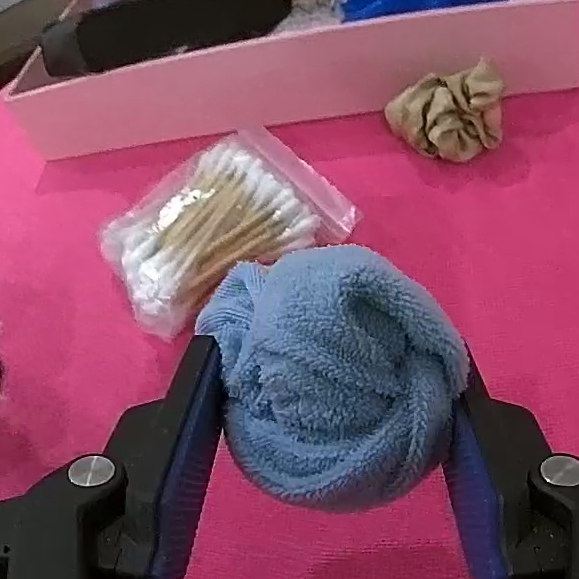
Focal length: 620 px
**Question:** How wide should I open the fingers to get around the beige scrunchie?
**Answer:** ~44 millimeters

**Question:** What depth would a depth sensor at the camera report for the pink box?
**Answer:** ~267 millimeters

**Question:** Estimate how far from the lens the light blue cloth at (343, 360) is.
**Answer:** ~89 millimeters

